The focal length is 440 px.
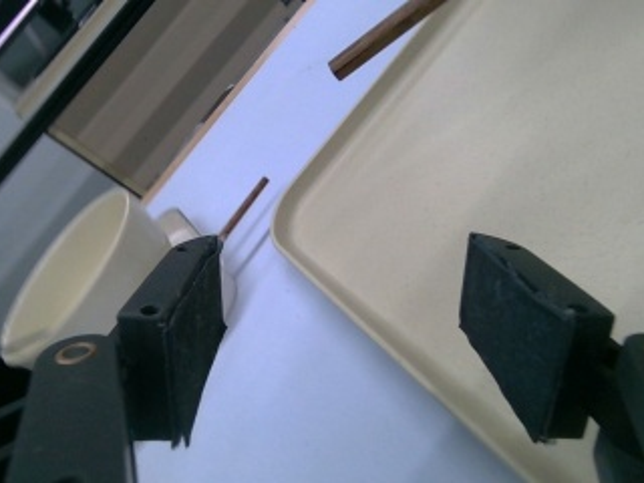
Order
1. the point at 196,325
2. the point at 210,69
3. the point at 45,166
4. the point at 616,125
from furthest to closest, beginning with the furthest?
the point at 210,69, the point at 45,166, the point at 616,125, the point at 196,325

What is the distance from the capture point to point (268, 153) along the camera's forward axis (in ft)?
1.09

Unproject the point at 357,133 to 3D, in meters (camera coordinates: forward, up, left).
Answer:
(0.263, 0.064, -0.021)

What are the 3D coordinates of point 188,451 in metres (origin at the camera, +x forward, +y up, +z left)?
(0.212, -0.104, 0.066)

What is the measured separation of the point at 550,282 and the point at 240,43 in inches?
60.89

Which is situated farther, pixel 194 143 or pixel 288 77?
pixel 194 143

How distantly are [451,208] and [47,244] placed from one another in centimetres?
142.7

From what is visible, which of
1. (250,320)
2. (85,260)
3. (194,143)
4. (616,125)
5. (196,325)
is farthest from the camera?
(194,143)

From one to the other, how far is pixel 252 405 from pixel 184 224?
0.17 meters

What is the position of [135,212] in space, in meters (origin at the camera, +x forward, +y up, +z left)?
(0.253, 0.017, 0.111)

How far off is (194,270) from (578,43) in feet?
0.66

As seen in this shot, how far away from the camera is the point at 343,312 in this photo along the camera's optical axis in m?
0.20

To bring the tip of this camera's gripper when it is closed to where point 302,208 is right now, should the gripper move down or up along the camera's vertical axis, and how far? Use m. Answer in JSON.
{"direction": "up", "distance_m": 0.027}

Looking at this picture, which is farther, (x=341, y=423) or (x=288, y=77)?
(x=288, y=77)

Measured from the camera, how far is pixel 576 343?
0.07 metres

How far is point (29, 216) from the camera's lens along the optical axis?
1245mm

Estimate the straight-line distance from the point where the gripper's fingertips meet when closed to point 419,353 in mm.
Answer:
67

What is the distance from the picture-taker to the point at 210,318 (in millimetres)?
93

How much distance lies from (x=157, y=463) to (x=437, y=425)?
0.15m

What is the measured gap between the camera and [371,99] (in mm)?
263

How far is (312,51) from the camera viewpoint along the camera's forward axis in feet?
1.26

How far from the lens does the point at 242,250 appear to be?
0.921 feet

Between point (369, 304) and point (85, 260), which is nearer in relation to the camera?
point (369, 304)

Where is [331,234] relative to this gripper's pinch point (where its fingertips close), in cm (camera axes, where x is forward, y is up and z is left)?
(11.7, 1.1, -0.1)

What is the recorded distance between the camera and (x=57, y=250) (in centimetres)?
30.7

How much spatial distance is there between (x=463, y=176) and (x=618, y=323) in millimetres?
88

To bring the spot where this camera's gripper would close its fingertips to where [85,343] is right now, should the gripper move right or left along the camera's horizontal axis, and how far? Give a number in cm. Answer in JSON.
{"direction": "left", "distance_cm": 4.2}
